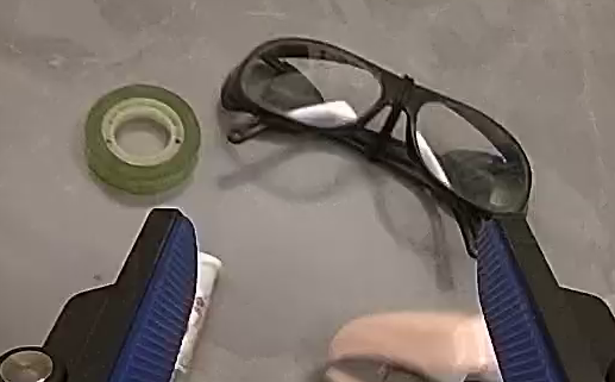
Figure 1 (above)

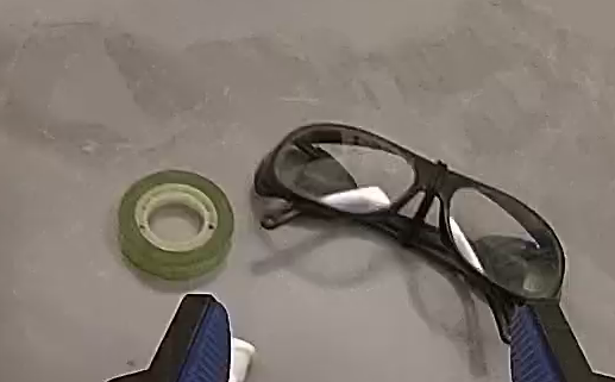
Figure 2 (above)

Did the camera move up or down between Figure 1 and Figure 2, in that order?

up

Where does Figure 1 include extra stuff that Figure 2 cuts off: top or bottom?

bottom

